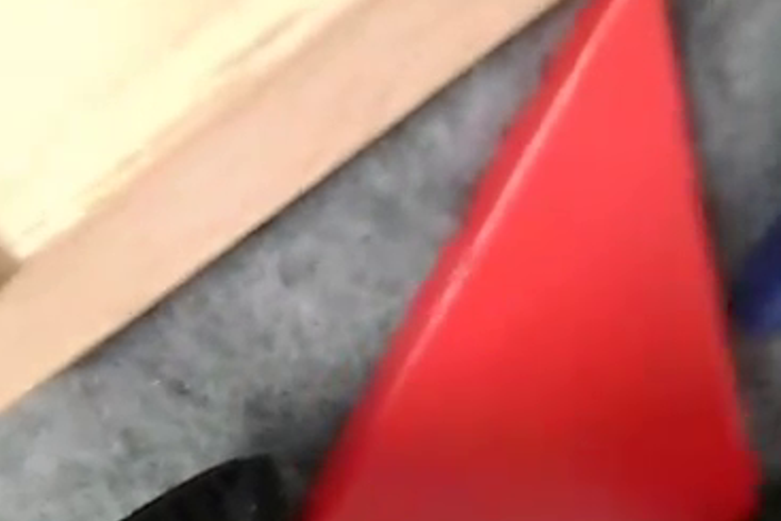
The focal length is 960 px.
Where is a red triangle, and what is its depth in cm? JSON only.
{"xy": [541, 451], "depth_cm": 10.2}
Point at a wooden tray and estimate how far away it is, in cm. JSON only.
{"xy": [7, 58], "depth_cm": 9.1}
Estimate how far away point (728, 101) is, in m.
0.093
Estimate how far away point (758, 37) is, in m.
0.091
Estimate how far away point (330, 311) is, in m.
0.106
